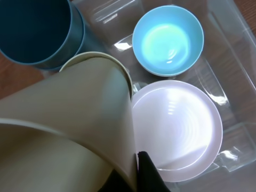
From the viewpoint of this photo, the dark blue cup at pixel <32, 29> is 220 millimeters away.
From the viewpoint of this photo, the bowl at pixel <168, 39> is 322 millimeters away.
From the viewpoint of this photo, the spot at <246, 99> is 330 millimeters away.
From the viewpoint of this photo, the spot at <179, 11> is 293 millimeters away.
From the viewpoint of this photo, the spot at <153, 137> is 333 millimeters away.
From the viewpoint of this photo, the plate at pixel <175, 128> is 328 millimeters away.
